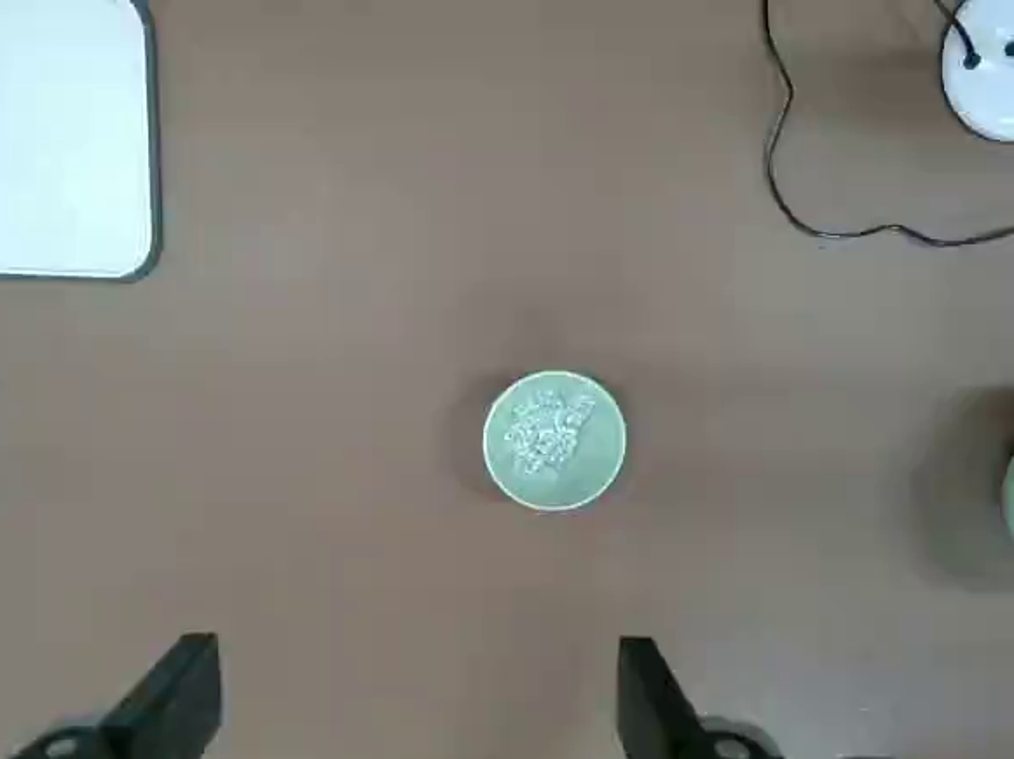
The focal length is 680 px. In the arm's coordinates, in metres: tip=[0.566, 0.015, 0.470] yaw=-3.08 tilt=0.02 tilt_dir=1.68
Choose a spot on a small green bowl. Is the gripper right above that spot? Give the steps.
Small green bowl: pixel (585, 475)
Going straight down, the gripper lands at: (457, 407)
Error right in the image: about 0.110 m
Error up in the image: about -0.053 m
Image right, in the arm's axes = (cos(yaw), sin(yaw)) = (cos(-3.08), sin(-3.08)) = (-0.998, -0.062)
Image up, in the arm's axes = (-sin(yaw), cos(yaw)) = (0.062, -0.998)
Move = error right * image right + error up * image up = 0.110 * (-0.998, -0.062) + (-0.053) * (0.062, -0.998) = (-0.113, 0.046) m
Target = tip + move = (0.566, 0.015) + (-0.113, 0.046) = (0.453, 0.061) m
Length of the move = sqrt((-0.113)^2 + 0.046^2) = 0.122 m
Lined up (within 0.02 m)? 0.122 >= 0.02, so no
